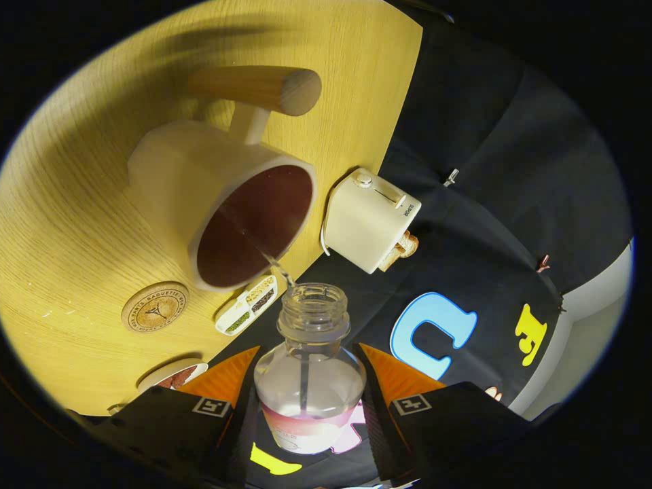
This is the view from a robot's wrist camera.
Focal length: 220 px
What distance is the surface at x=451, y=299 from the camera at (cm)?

67.0 cm

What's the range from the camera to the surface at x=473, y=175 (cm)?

80.1 cm

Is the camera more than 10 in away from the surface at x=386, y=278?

yes

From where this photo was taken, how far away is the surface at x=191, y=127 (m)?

0.076 m

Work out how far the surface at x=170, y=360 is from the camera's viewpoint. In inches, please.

9.8 in

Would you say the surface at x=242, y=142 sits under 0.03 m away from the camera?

no

